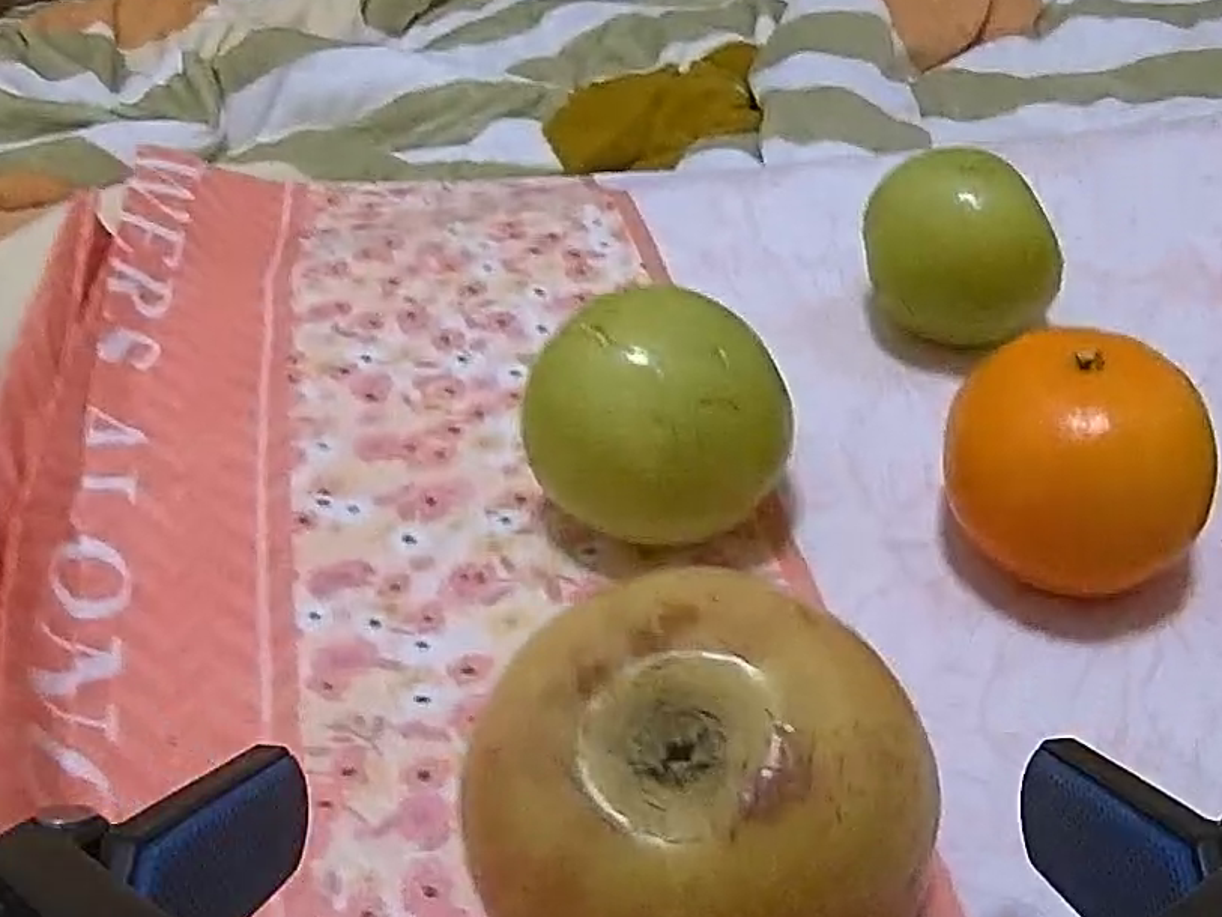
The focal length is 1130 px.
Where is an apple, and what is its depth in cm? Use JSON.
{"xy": [702, 783], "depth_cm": 13.8}
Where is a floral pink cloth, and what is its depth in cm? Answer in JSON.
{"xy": [259, 499], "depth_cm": 25.5}
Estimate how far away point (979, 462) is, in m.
0.21
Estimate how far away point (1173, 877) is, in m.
0.10
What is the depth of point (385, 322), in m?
0.30
